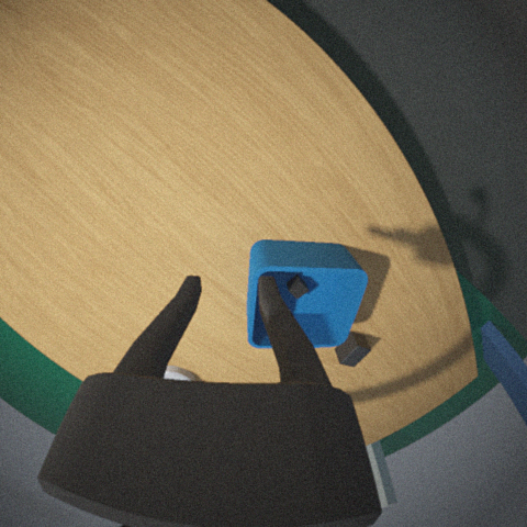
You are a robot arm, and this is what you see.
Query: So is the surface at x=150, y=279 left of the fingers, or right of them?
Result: Left.
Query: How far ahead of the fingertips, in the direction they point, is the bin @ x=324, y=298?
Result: Around 20.9 cm.
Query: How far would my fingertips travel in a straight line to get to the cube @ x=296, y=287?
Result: Around 23.4 cm.
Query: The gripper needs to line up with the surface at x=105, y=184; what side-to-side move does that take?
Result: 18.8 cm to the left.
